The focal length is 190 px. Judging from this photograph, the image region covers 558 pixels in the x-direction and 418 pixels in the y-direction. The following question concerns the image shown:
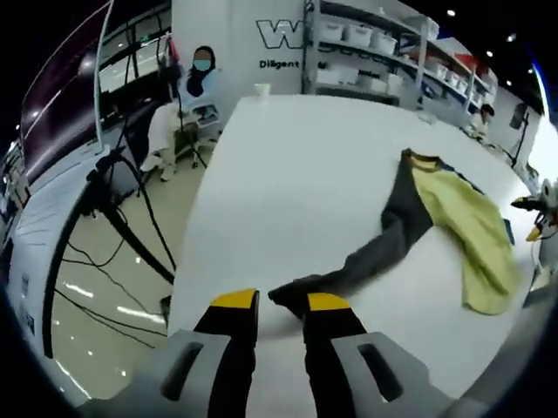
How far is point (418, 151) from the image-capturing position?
42.4 centimetres

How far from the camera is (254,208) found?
26.0 cm

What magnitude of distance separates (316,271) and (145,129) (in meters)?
2.060

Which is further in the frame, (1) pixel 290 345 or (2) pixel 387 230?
(2) pixel 387 230

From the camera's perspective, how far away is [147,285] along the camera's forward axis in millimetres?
885

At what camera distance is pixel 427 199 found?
0.249 m

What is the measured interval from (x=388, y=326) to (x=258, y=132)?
0.480 m

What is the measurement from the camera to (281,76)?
2.047 metres

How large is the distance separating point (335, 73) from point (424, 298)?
7.335 feet

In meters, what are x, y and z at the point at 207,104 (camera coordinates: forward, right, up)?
(1.462, -0.724, 1.000)

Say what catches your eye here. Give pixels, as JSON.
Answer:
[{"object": "grey sleeve", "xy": [366, 257]}]

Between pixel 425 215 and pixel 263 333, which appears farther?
pixel 425 215

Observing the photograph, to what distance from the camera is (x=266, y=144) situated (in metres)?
0.401

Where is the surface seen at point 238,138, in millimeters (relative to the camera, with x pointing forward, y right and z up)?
(435, -112, 178)

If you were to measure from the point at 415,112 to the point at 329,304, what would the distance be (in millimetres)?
1393

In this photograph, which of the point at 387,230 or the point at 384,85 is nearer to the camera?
the point at 387,230

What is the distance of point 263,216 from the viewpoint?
25.0 cm

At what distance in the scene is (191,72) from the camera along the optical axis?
4.193 feet
